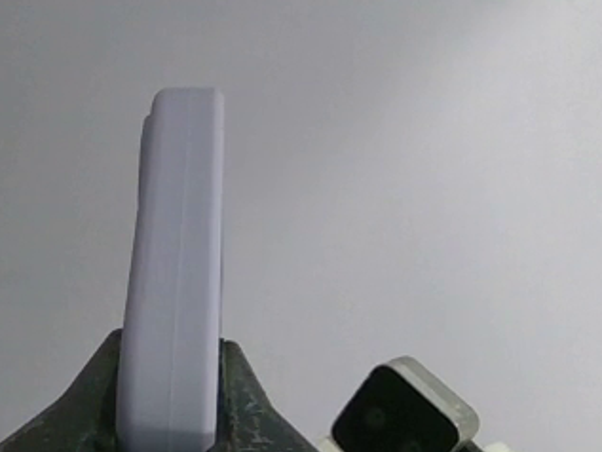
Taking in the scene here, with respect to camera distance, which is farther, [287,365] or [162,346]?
[287,365]

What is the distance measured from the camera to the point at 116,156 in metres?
0.775

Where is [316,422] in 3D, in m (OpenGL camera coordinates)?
(0.013, -0.186, -0.776)

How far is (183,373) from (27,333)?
716mm

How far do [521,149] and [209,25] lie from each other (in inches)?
12.44

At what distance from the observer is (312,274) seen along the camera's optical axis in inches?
30.70

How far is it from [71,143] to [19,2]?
0.484 ft

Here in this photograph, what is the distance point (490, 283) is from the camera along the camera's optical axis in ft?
2.595

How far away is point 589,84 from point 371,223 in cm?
24.2

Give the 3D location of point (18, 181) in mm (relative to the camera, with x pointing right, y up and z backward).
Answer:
(-274, 43, -771)

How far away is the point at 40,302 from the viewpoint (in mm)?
766

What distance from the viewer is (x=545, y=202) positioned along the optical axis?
2.615 ft

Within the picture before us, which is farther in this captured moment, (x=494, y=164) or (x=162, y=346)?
(x=494, y=164)

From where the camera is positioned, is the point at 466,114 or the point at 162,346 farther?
the point at 466,114

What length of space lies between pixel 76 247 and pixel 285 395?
0.801 feet

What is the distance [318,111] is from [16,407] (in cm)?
40.5

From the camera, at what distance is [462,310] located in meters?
0.788

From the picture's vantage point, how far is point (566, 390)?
796 mm

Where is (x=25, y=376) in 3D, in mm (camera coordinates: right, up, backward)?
(-266, -145, -763)

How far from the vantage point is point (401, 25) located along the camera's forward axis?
0.793 meters

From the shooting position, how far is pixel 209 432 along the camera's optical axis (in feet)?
0.308
